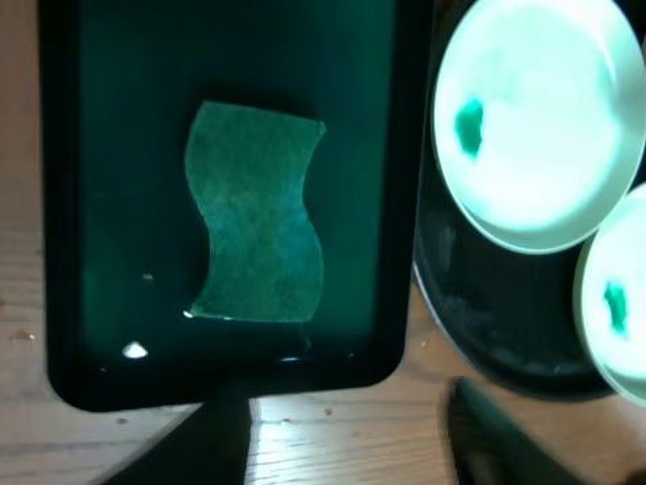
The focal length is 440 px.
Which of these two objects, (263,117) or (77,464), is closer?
(263,117)

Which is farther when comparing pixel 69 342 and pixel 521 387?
pixel 521 387

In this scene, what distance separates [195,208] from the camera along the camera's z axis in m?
0.250

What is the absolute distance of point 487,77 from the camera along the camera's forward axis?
286 mm

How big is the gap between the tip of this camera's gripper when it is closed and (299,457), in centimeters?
22.9

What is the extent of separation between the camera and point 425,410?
0.318 meters

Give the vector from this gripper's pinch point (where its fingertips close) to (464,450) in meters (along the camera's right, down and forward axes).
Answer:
(0.021, 0.003, -0.018)

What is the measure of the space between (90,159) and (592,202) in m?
0.333

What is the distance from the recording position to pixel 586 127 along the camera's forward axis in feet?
1.035

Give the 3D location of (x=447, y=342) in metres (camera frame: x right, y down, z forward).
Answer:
(0.091, 0.073, 0.315)

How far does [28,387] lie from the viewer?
242mm

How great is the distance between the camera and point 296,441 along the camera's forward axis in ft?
0.958

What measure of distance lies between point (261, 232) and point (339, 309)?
0.079m

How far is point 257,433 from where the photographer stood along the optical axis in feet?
0.930

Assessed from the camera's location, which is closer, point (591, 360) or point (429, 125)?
point (429, 125)

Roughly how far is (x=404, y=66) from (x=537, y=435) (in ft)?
1.021

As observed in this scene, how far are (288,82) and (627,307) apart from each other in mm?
319

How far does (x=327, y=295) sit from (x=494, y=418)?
0.686ft

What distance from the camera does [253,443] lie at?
28.4 centimetres

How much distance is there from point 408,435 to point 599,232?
0.685ft

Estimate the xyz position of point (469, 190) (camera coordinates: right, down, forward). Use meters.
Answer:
(0.100, -0.036, 0.295)

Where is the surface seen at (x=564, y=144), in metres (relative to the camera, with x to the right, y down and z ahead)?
(0.179, -0.073, 0.313)

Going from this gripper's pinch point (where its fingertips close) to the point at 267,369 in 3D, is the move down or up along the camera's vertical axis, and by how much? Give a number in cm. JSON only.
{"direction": "down", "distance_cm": 4.3}

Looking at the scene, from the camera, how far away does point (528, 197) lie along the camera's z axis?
1.018 feet

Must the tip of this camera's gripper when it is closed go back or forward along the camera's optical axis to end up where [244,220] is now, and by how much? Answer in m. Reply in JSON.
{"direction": "forward", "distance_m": 0.140}

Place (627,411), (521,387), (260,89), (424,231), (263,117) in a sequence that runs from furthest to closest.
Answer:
(627,411), (521,387), (424,231), (260,89), (263,117)

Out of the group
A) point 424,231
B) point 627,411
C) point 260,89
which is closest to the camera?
point 260,89
